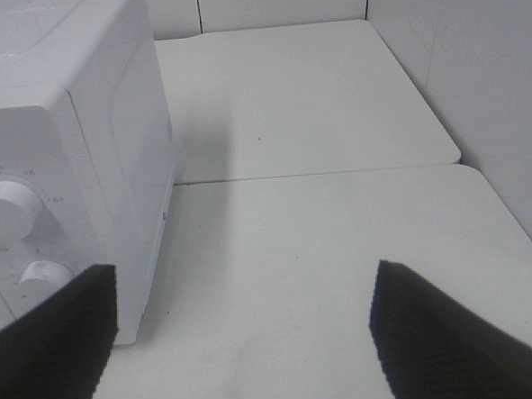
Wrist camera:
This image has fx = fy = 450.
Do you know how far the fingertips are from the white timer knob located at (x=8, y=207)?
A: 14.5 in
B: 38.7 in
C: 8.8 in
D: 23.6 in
C
